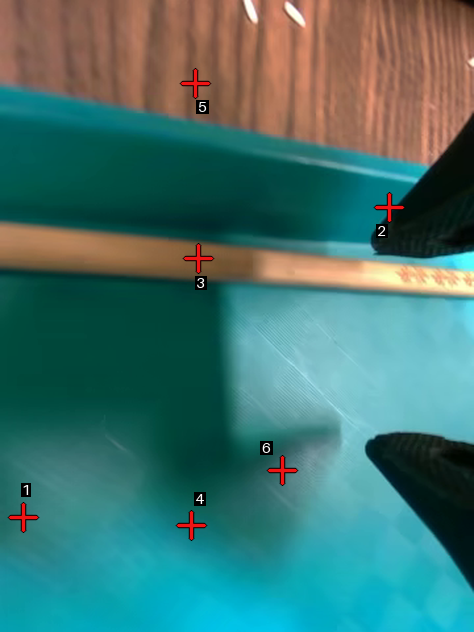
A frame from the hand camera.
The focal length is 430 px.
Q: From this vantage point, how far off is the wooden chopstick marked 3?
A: 8.9 cm
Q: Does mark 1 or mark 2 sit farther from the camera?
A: Mark 2
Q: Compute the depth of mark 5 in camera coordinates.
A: 10.0 cm
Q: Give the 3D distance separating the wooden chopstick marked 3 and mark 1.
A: 5.8 cm
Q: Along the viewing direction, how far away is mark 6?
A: 9.7 cm
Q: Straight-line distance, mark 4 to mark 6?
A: 2.4 cm
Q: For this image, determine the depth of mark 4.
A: 8.6 cm
